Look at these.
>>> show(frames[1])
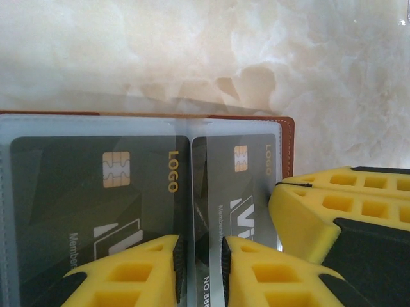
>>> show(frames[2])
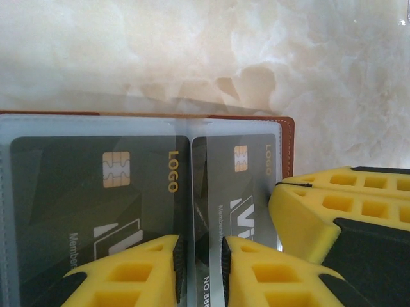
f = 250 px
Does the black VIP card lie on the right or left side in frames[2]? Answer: Left
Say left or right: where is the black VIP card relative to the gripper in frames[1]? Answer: Left
